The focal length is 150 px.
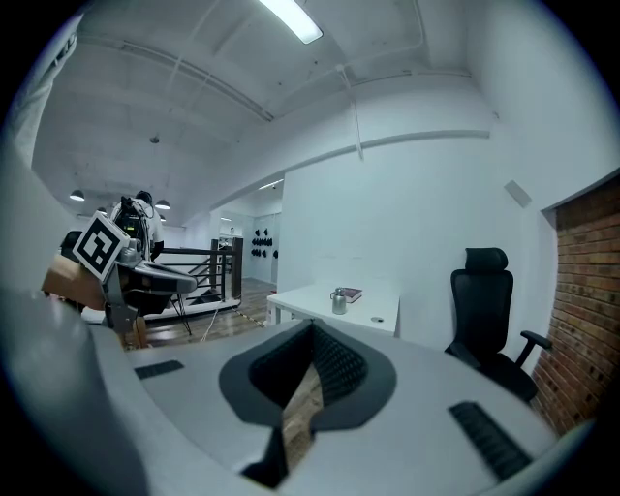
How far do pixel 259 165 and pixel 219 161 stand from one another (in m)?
2.517

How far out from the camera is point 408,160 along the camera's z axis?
1019 mm

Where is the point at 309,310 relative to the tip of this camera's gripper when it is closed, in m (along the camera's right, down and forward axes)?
(-0.012, 0.291, 0.680)

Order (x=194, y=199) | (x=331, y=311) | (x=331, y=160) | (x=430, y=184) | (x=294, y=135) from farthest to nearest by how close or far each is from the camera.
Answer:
(x=194, y=199), (x=294, y=135), (x=331, y=160), (x=430, y=184), (x=331, y=311)

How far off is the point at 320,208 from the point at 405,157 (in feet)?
3.120

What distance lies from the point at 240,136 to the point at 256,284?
428.3 cm

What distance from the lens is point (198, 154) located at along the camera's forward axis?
3.045m

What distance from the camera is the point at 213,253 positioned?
2168 millimetres

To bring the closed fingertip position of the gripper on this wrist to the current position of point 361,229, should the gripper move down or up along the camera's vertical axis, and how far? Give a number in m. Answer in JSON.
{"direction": "up", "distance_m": 0.231}

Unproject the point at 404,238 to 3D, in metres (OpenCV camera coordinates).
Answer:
(0.719, -0.083, 1.038)

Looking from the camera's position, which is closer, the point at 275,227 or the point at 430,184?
the point at 430,184

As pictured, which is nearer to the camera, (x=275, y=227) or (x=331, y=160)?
(x=331, y=160)

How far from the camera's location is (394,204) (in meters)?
1.091

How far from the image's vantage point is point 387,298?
0.993 meters

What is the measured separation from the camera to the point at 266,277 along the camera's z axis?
492.0 centimetres

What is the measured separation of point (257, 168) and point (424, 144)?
7.761 feet

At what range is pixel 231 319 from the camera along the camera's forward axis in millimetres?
2031

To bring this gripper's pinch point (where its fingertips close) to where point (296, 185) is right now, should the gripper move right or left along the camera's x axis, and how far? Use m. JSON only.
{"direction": "left", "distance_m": 0.190}

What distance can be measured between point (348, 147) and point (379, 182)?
0.521 metres

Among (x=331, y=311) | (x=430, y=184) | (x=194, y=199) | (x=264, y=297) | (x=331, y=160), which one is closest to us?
(x=331, y=311)

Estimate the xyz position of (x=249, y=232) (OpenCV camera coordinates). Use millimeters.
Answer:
(-2476, -641, 5437)

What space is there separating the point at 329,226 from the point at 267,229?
400.0cm

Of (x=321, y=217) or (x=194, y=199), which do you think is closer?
(x=321, y=217)

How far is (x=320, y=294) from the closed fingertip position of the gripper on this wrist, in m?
1.058

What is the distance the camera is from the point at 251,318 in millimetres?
2207

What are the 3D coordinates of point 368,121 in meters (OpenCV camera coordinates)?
(0.578, -1.325, 1.176)

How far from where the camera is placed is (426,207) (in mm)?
945
